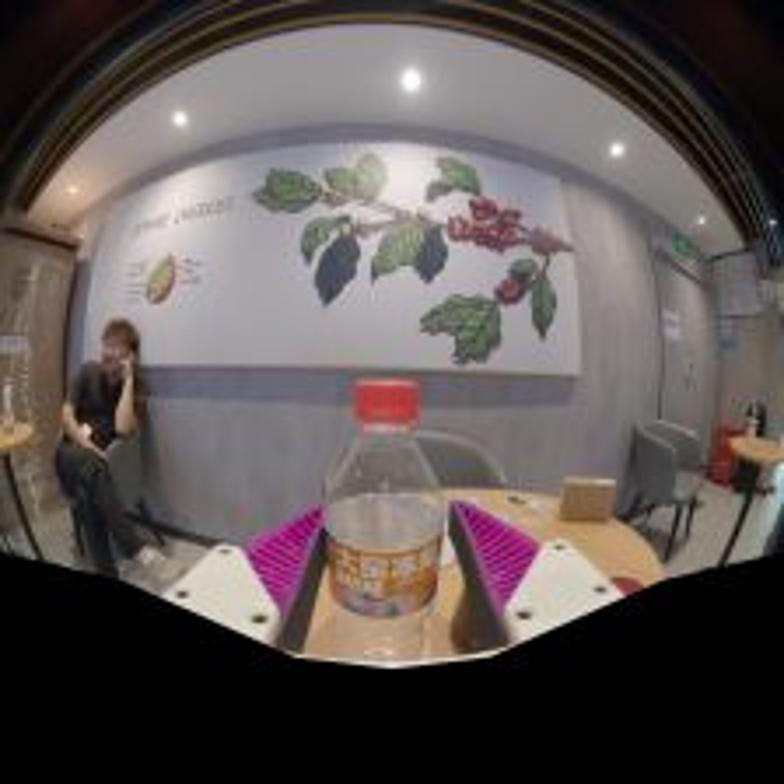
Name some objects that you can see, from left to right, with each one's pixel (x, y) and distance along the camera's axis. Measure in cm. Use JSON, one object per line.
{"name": "coffee cherry wall poster", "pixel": [351, 229], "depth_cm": 124.0}
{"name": "gray chair", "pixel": [456, 460], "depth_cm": 112.5}
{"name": "brown cardboard box", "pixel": [582, 498], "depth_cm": 42.9}
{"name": "small round wooden table", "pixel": [614, 547], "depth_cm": 31.9}

